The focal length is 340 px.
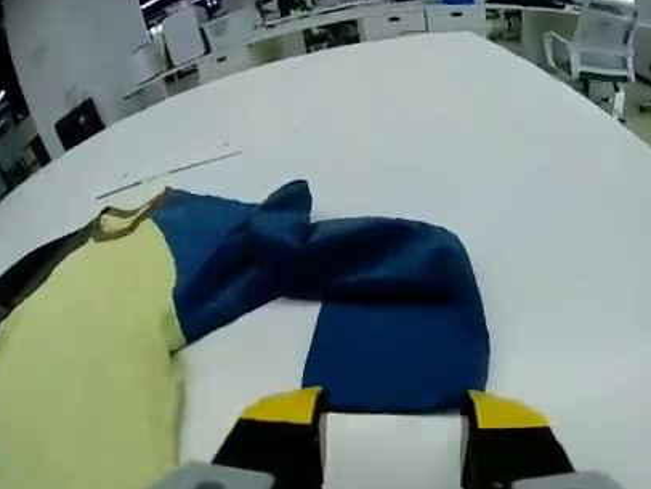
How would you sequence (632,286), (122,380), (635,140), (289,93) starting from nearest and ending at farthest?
(632,286), (122,380), (635,140), (289,93)

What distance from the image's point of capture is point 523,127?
29.0 cm

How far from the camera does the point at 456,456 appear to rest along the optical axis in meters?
0.113

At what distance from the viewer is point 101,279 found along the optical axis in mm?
270

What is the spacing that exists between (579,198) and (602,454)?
7.35 inches

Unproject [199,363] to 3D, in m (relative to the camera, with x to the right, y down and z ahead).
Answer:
(-0.078, 0.070, 0.185)

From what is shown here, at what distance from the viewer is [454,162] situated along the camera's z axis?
270 mm

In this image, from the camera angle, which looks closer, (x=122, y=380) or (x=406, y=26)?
(x=122, y=380)

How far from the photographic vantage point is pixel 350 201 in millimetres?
263

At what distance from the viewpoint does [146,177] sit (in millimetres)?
442

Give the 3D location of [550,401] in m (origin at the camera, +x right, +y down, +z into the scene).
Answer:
(0.096, 0.072, 0.114)

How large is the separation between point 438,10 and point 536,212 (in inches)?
83.39

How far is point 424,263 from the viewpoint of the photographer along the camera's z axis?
0.578 ft

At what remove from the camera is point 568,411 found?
0.107 metres

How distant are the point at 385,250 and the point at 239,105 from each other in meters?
0.518

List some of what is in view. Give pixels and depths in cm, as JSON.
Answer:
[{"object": "navy blue sleeve", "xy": [372, 297], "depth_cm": 18.5}]

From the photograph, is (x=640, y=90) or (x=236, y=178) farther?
(x=640, y=90)

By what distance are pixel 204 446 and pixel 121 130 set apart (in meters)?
1.012
